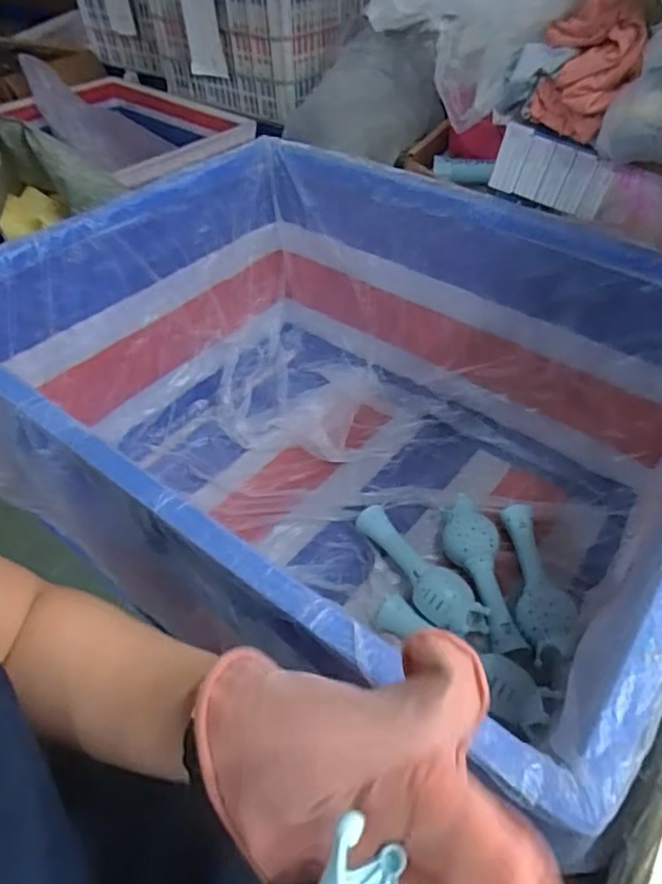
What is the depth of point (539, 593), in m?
0.789
